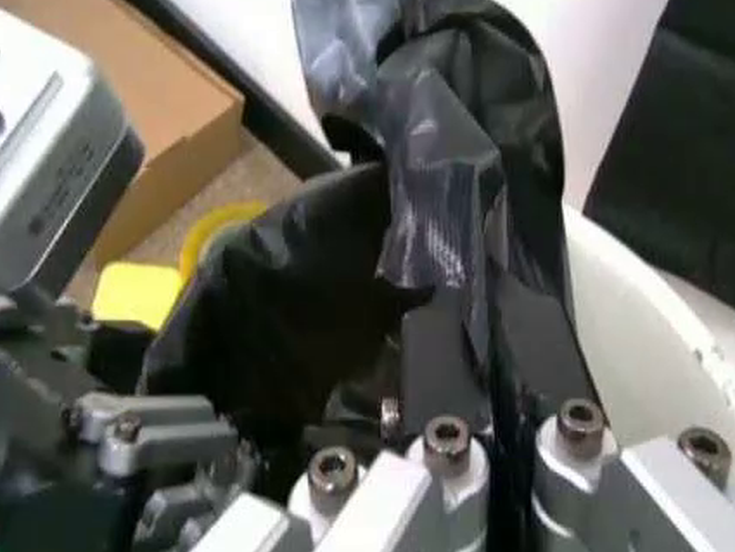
what is distance between the trash bin @ (696, 364) and the spot at pixel (151, 63)
Use m. Number only.
Answer: 0.574
what is distance between the spot at pixel (656, 201) and the spot at pixel (550, 4)
Use m. Number only.
Answer: 0.129
what is distance between the spot at pixel (576, 381) and the spot at pixel (675, 141)
Use m. Number only.
Answer: 0.288
